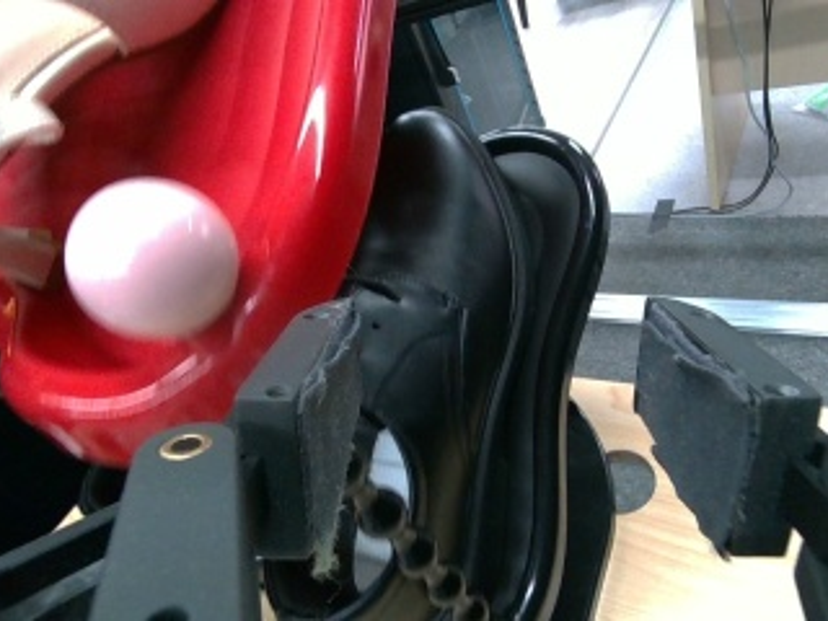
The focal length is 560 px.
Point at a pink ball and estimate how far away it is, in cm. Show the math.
Position in the image: (151, 254)
Opposite edges: (152, 177), (152, 340)
Size in pixels = 340 - 177 = 163 px
Physical size ≈ 3.3 cm
Depth = focal length * physical size / size in pixels = 560 * 3.3 / 163 = 11.3 cm
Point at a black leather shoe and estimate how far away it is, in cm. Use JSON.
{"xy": [451, 296], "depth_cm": 26.9}
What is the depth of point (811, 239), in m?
1.368
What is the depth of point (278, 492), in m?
0.071
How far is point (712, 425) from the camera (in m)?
0.078
